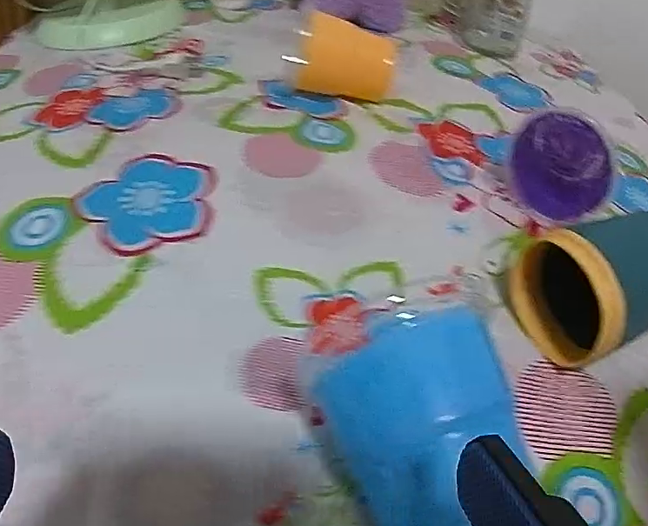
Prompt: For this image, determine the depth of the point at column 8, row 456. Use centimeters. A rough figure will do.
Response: 10 centimeters

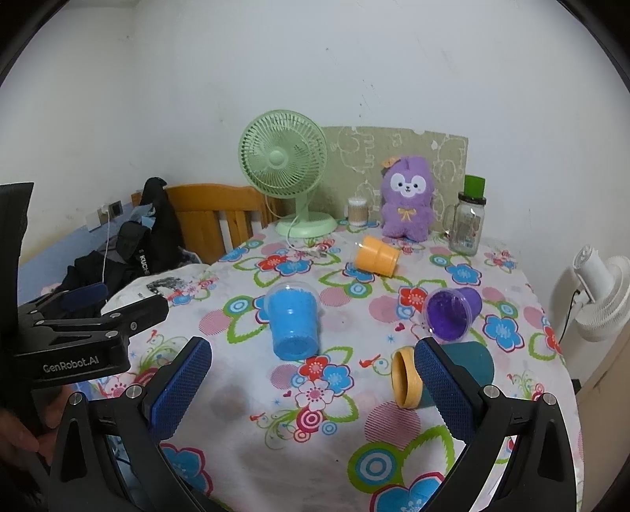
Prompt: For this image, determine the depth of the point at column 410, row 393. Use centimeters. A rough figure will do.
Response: 19 centimeters

